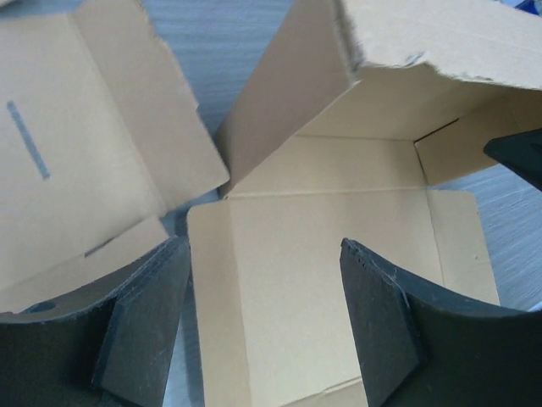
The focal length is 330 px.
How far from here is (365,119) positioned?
1.037 ft

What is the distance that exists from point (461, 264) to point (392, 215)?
0.119 metres

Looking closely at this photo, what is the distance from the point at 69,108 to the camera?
24.7 cm

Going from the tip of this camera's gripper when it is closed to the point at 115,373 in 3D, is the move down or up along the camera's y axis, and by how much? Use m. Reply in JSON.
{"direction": "down", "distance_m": 0.022}

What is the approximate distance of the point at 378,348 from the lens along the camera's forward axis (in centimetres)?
10.0

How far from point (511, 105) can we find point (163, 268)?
33.8cm

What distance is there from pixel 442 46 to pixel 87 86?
0.245 metres

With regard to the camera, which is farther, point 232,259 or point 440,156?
point 440,156

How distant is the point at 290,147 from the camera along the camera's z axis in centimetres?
32.7

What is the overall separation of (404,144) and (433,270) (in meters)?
0.151

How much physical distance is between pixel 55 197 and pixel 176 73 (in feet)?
0.441

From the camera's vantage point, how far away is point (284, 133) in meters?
0.186

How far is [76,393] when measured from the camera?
66 mm

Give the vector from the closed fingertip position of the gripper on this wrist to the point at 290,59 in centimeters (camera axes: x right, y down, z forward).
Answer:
(1.3, -9.5, 2.5)

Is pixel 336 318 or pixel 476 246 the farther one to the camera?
pixel 476 246

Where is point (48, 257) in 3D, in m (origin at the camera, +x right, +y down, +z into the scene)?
(-0.153, 0.036, 0.225)

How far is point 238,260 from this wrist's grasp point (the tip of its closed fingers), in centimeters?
14.0

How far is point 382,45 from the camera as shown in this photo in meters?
0.136

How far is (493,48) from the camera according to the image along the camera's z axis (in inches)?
6.88

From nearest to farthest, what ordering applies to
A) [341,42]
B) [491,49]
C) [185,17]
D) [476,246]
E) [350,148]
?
1. [341,42]
2. [491,49]
3. [185,17]
4. [350,148]
5. [476,246]

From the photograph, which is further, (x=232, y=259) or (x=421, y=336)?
(x=232, y=259)

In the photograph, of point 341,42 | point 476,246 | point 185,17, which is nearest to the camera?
point 341,42

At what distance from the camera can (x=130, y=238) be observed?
25.0 cm

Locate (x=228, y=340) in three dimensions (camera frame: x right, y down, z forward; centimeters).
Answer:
(-3.5, 10.9, 26.8)

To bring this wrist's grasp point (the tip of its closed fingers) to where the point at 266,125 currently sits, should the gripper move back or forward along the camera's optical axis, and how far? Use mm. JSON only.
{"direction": "forward", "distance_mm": 57}

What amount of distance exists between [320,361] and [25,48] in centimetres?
34.6

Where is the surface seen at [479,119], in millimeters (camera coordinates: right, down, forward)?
(208, -86, 330)
